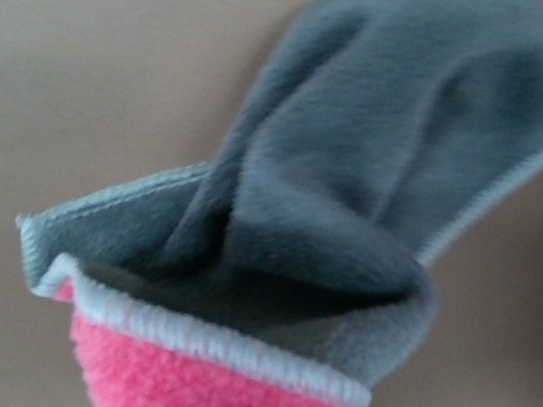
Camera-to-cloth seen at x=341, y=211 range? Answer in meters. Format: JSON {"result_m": 0.171}
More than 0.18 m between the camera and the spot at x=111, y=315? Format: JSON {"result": false}
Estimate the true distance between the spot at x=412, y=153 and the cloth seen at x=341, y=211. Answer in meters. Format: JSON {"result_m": 0.031}
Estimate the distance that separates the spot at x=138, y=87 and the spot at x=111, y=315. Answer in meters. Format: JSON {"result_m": 0.106}
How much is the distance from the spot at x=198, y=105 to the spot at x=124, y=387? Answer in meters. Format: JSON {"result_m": 0.111}
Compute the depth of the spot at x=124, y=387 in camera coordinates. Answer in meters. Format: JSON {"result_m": 0.099}
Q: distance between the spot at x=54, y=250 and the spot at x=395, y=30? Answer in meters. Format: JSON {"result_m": 0.132}
